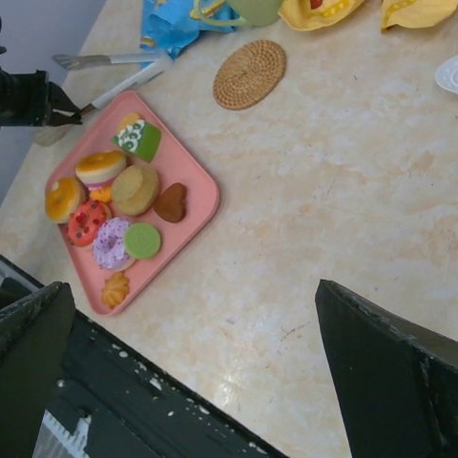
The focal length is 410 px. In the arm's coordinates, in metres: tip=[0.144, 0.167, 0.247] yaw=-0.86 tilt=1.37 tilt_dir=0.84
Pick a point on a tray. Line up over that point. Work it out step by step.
Tray: pixel (179, 169)
Going straight down, the gripper lands at: (362, 370)
Gap right in the picture ~ -0.179 m
Gap up in the picture ~ 0.256 m
Picture right, in the arm's axes = (cos(yaw), sin(yaw)) = (cos(-0.86), sin(-0.86)) = (0.652, -0.758)
Picture up, in the arm's axes = (-sin(yaw), cos(yaw)) = (0.758, 0.652)
Move = gap right * picture right + gap up * picture up = -0.179 * (0.652, -0.758) + 0.256 * (0.758, 0.652) = (0.077, 0.303) m
Goal = tip + move = (0.144, 0.167) + (0.077, 0.303) = (0.221, 0.470) m
Length of the move = sqrt(0.077**2 + 0.303**2) = 0.313 m
Lined up to begin with (within 0.02 m)? 0.313 >= 0.02, so no
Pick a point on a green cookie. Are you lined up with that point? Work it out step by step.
Green cookie: pixel (143, 239)
Going straight down, the gripper lands at: (362, 370)
Gap right in the picture ~ -0.218 m
Gap up in the picture ~ 0.162 m
Picture right, in the arm's axes = (cos(yaw), sin(yaw)) = (cos(-0.86), sin(-0.86)) = (0.652, -0.758)
Picture up, in the arm's axes = (-sin(yaw), cos(yaw)) = (0.758, 0.652)
Move = gap right * picture right + gap up * picture up = -0.218 * (0.652, -0.758) + 0.162 * (0.758, 0.652) = (-0.019, 0.271) m
Goal = tip + move = (0.144, 0.167) + (-0.019, 0.271) = (0.125, 0.438) m
Length of the move = sqrt((-0.019)**2 + 0.271**2) = 0.272 m
Lined up (within 0.02 m)? 0.272 >= 0.02, so no
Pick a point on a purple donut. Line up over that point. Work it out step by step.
Purple donut: pixel (113, 258)
Going straight down, the gripper lands at: (362, 370)
Gap right in the picture ~ -0.258 m
Gap up in the picture ~ 0.144 m
Picture right, in the arm's axes = (cos(yaw), sin(yaw)) = (cos(-0.86), sin(-0.86)) = (0.652, -0.758)
Picture up, in the arm's axes = (-sin(yaw), cos(yaw)) = (0.758, 0.652)
Move = gap right * picture right + gap up * picture up = -0.258 * (0.652, -0.758) + 0.144 * (0.758, 0.652) = (-0.059, 0.289) m
Goal = tip + move = (0.144, 0.167) + (-0.059, 0.289) = (0.085, 0.456) m
Length of the move = sqrt((-0.059)**2 + 0.289**2) = 0.295 m
Lined up to begin with (within 0.02 m)? 0.295 >= 0.02, so no
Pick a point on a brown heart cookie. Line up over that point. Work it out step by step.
Brown heart cookie: pixel (169, 204)
Going straight down, the gripper lands at: (362, 370)
Gap right in the picture ~ -0.190 m
Gap up in the picture ~ 0.204 m
Picture right, in the arm's axes = (cos(yaw), sin(yaw)) = (cos(-0.86), sin(-0.86)) = (0.652, -0.758)
Picture up, in the arm's axes = (-sin(yaw), cos(yaw)) = (0.758, 0.652)
Move = gap right * picture right + gap up * picture up = -0.190 * (0.652, -0.758) + 0.204 * (0.758, 0.652) = (0.031, 0.277) m
Goal = tip + move = (0.144, 0.167) + (0.031, 0.277) = (0.175, 0.444) m
Length of the move = sqrt(0.031**2 + 0.277**2) = 0.279 m
Lined up to begin with (within 0.02 m)? 0.279 >= 0.02, so no
